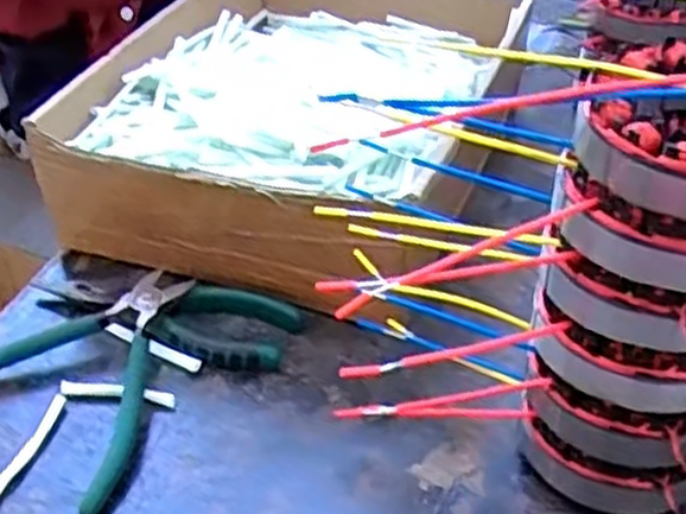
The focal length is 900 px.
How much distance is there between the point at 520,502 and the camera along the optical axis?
418 mm

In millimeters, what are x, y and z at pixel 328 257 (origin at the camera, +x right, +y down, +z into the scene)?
(-8, 0, 459)

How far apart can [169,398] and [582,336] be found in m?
0.216

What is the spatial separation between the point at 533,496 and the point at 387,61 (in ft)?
1.164

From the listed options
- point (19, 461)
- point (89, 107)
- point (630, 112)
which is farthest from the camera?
point (89, 107)

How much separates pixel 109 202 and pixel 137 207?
0.019 metres

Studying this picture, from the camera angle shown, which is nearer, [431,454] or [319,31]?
[431,454]

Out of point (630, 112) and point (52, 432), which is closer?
point (630, 112)

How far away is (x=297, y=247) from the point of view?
47.6 cm

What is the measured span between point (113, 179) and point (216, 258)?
0.242ft

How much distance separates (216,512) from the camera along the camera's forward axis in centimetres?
41.7

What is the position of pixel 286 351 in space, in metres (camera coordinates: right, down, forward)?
(-0.031, 0.052, 0.491)

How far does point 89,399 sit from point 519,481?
0.721 feet

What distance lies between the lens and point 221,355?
478mm

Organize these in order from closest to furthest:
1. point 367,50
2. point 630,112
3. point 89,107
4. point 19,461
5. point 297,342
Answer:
point 630,112 → point 19,461 → point 297,342 → point 89,107 → point 367,50

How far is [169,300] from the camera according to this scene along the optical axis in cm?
49.7

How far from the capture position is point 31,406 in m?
0.461

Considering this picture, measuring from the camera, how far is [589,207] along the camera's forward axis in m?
0.327

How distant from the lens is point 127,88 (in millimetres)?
584

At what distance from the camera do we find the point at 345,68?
24.90 inches

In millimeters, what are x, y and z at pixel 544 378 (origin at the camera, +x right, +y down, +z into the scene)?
(88, 53, 397)

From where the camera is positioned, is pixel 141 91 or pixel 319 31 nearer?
pixel 141 91

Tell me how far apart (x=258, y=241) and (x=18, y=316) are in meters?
0.149
